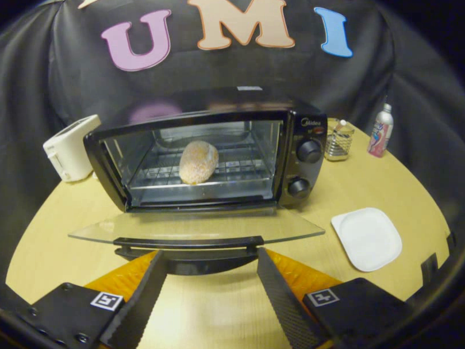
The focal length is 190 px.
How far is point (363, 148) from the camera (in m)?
0.484
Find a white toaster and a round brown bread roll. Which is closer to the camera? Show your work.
White toaster: pixel (70, 148), depth: about 41.3 cm
Round brown bread roll: pixel (198, 162), depth: about 30.0 cm
Comparison: 30.0 < 41.3
Answer: round brown bread roll
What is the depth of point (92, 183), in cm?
47.2
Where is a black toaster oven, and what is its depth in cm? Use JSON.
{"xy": [296, 139], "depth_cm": 22.8}
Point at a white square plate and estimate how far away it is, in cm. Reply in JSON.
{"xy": [366, 238], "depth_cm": 24.0}
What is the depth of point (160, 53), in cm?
52.0
